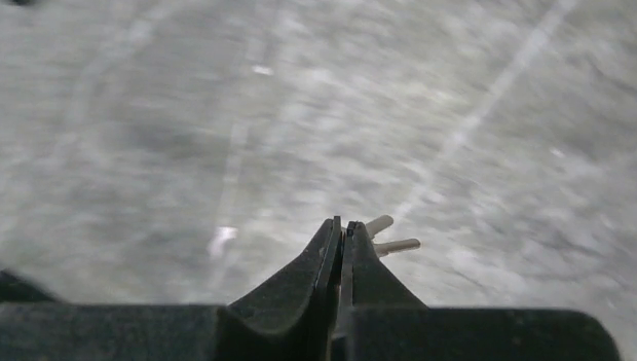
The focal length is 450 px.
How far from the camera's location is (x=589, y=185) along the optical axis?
0.762 feet

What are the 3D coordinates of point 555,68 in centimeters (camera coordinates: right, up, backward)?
(13.2, 6.2, -23.5)

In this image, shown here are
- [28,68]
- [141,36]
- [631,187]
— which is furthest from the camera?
[28,68]

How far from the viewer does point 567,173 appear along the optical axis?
237 millimetres

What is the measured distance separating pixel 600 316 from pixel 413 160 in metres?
0.139

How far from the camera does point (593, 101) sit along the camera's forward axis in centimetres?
22.8

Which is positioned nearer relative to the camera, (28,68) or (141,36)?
(141,36)

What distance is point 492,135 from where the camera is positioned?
254 mm

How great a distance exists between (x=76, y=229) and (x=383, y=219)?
0.979 feet

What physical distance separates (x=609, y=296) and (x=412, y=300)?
214 millimetres

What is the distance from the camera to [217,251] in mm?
356

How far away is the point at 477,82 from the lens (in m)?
0.255

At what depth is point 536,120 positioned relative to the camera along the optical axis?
24.2 cm

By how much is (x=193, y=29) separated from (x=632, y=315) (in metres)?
0.347

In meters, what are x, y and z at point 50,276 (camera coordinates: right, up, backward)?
(-0.256, -0.092, -0.453)

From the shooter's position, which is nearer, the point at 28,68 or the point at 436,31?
the point at 436,31

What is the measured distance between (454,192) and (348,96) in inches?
3.66

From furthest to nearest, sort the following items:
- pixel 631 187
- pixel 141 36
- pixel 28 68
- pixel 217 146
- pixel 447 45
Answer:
pixel 28 68
pixel 141 36
pixel 217 146
pixel 447 45
pixel 631 187

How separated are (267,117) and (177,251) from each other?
5.46 inches

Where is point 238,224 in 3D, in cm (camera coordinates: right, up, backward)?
(-5.9, -3.3, -34.4)

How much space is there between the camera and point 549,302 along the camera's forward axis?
0.248 m

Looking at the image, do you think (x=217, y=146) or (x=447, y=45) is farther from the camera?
(x=217, y=146)

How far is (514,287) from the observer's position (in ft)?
0.840
